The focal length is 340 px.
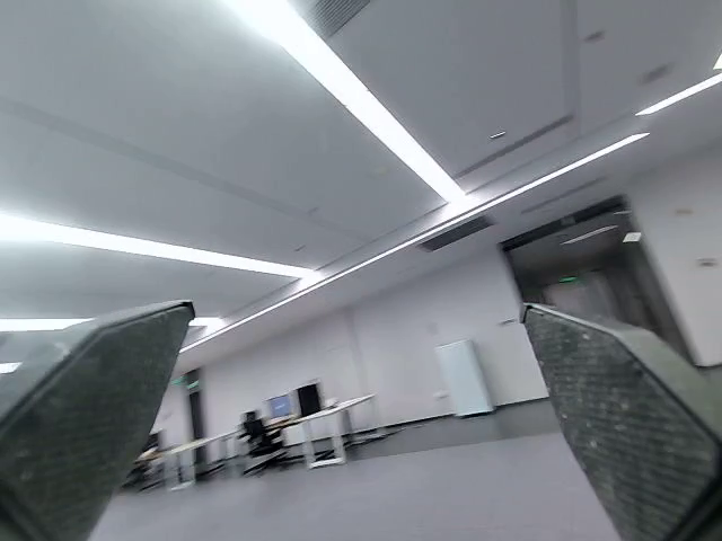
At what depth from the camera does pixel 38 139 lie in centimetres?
184.6

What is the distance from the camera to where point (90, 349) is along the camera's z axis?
0.223ft

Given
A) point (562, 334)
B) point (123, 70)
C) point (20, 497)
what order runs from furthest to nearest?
1. point (123, 70)
2. point (562, 334)
3. point (20, 497)

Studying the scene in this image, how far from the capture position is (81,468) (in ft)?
0.226

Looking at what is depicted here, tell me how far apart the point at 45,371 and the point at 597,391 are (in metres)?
0.109

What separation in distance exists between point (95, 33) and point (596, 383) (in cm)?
213.9

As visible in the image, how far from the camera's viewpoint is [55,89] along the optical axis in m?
1.623

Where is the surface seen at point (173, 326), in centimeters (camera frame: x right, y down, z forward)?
(-4.6, 0.9, 8.5)

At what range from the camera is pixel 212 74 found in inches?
69.79

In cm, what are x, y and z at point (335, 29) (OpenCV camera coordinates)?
(-11.1, -125.5, 165.2)

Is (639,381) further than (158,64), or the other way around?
(158,64)

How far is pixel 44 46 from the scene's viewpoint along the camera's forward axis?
4.698 feet

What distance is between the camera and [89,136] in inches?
75.94

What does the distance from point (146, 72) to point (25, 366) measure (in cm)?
217.6

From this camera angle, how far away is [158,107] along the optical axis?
73.65 inches

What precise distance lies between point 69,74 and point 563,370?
7.507ft

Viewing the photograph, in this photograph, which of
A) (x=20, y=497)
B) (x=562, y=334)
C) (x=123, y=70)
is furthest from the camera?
(x=123, y=70)

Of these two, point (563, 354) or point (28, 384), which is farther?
point (563, 354)

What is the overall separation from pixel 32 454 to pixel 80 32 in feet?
6.896

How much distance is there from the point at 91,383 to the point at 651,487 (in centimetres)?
11.1

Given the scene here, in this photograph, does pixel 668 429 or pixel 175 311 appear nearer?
pixel 668 429

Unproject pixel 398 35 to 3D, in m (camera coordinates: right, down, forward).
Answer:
(0.211, -1.339, 1.801)

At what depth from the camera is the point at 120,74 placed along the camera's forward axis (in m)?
1.649
